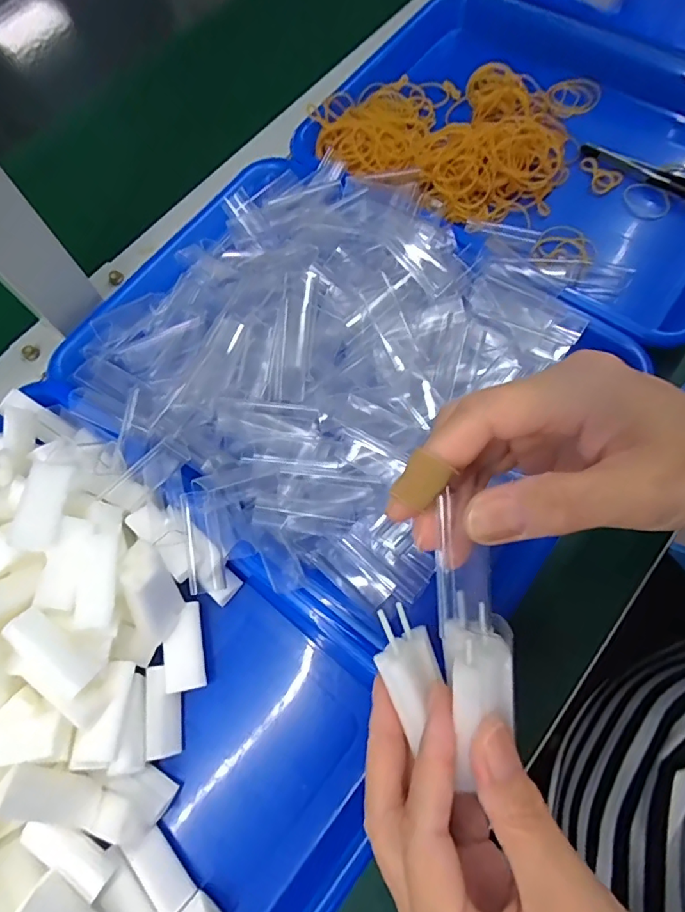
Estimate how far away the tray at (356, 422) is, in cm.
31.2
